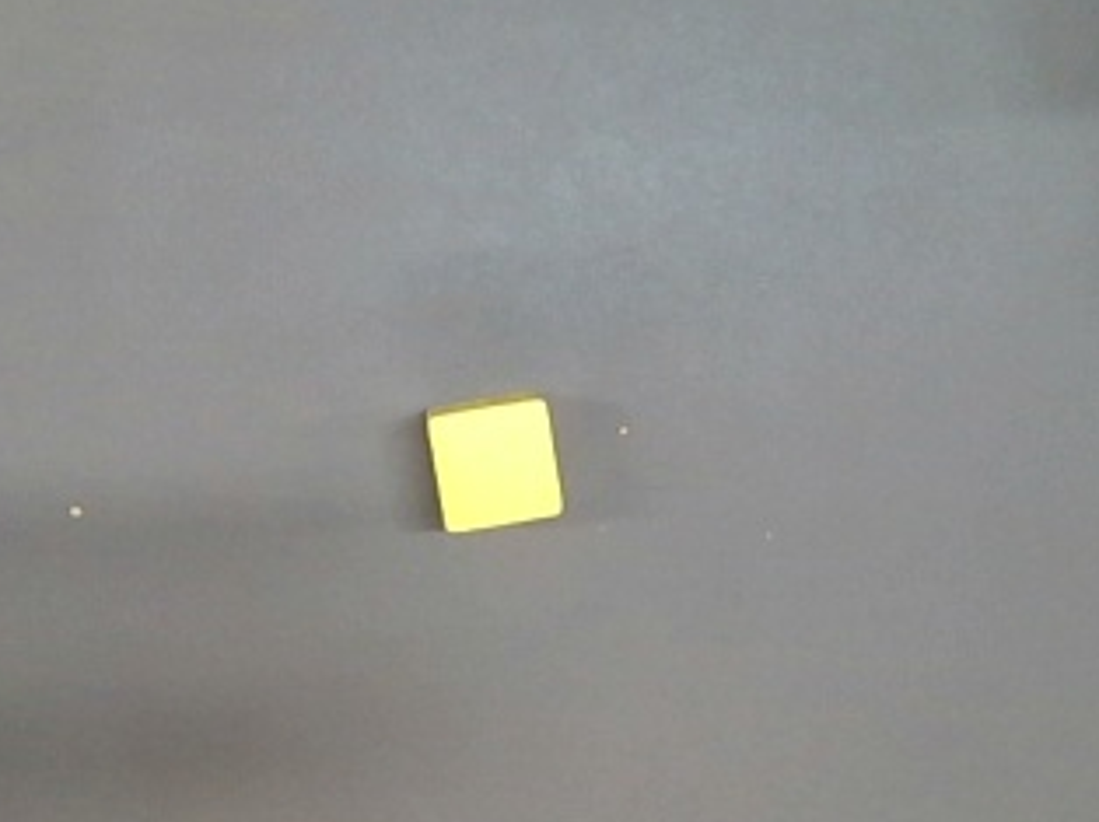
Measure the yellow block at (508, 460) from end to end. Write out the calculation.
True size ≈ 5.0 cm
Endpoints: (434, 473), (555, 453)
Apparent size = √((555 - 434)² + (473 - 453)²) = 123 px
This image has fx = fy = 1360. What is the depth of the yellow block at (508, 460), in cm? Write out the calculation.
Depth = focal length · true size / apparent size = 1360 · 5.0 / 123 = 55.3 cm
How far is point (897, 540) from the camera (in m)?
0.608
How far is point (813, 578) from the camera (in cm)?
61.2
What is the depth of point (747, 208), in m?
0.580
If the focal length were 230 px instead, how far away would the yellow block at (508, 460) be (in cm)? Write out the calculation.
Depth = focal length · true size / apparent size = 230 · 5.0 / 123 = 9.3 cm
